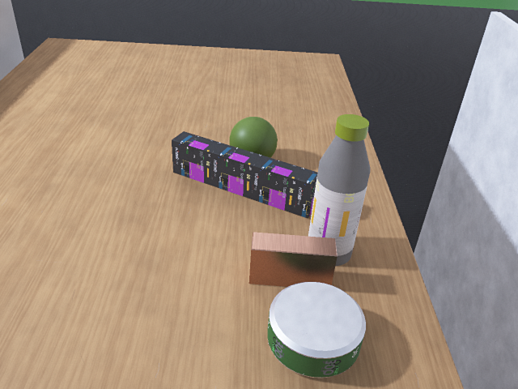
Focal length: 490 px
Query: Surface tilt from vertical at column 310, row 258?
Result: about 0°
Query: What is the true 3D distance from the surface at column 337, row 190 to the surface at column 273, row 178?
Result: about 13 centimeters
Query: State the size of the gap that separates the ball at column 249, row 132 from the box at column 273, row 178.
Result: about 2 centimeters
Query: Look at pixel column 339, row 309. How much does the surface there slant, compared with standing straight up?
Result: about 90°
